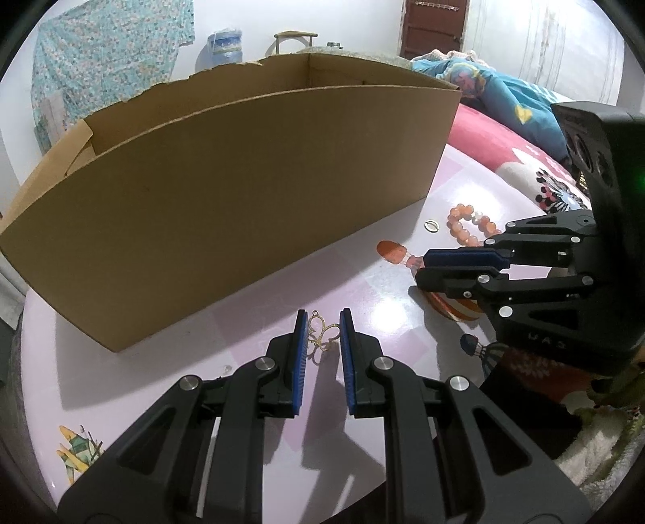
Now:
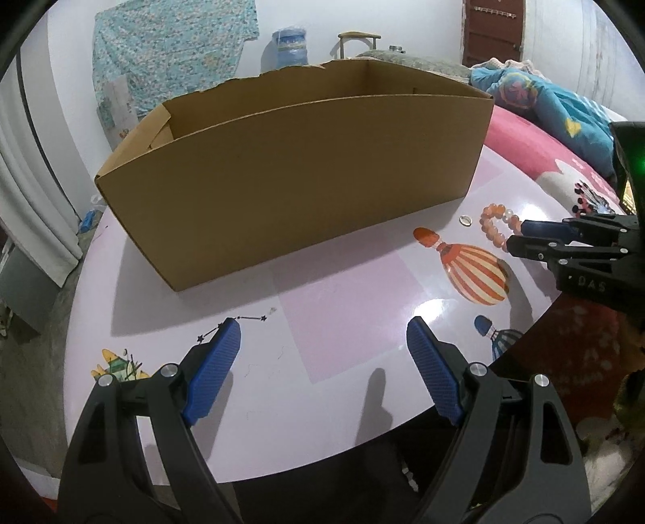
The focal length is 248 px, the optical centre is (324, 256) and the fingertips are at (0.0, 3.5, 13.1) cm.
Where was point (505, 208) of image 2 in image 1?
[473, 208]
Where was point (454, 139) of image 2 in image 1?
[417, 133]
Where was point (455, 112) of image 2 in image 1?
[414, 103]
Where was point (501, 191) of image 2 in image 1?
[465, 188]
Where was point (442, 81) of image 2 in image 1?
[393, 70]
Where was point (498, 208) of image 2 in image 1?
[466, 209]
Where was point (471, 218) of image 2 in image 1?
[437, 223]
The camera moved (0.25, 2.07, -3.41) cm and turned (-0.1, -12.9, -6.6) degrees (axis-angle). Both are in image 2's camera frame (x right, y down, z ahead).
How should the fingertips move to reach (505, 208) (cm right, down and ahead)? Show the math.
In image 1: (473, 208)
Lens distortion: too large to triangulate
Depth by eye ≈ 20.8 cm
Right of the camera ≈ 19.2 cm
Down from the camera ≈ -5.2 cm
Offset = (right, down, depth) − fingertips = (19.2, -5.2, 20.8) − (0.0, 3.5, 13.1) = (19.2, -8.7, 7.7) cm
Between the fingers? no
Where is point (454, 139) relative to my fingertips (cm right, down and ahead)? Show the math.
In image 1: (417, 133)
Lens distortion: too large to triangulate
Depth by eye ≈ 16.3 cm
Right of the camera ≈ 10.4 cm
Down from the camera ≈ -9.4 cm
Offset = (right, down, depth) − fingertips = (10.4, -9.4, 16.3) − (0.0, 3.5, 13.1) = (10.4, -12.9, 3.2) cm
Between the fingers? no
